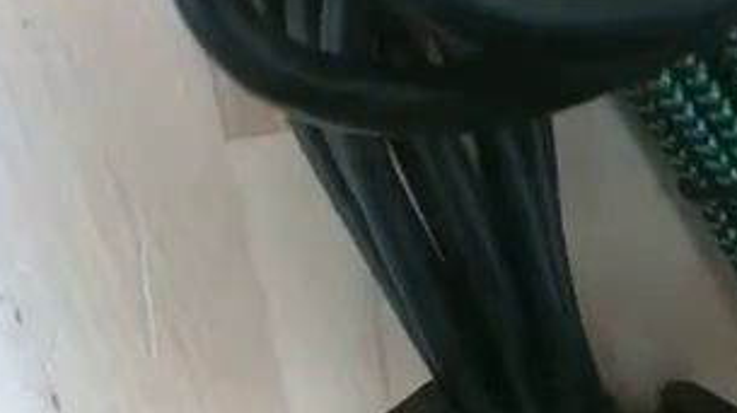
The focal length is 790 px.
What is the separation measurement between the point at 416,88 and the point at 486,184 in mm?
22

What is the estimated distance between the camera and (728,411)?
0.279 ft

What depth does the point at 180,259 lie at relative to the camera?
92mm

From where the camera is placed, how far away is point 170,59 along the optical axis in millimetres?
87

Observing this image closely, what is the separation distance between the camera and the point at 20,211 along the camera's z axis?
0.305 feet

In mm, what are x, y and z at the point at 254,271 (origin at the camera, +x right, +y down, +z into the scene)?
(-13, 8, 92)

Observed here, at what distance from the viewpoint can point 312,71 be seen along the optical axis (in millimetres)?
66

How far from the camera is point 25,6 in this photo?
3.37 inches

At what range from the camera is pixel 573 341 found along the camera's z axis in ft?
0.281

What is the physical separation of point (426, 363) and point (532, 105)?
0.122 ft

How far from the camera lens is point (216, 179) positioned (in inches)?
3.53

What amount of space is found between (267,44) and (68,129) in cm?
3.4

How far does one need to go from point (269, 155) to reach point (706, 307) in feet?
0.172

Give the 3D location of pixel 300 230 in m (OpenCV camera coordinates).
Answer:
(-0.007, 0.003, 0.090)

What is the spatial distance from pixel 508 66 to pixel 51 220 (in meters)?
0.057

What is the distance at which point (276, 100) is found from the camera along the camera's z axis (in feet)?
0.220

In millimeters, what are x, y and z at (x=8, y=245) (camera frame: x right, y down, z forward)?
(-40, 5, 95)

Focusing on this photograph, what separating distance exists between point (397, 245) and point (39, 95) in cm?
4.1
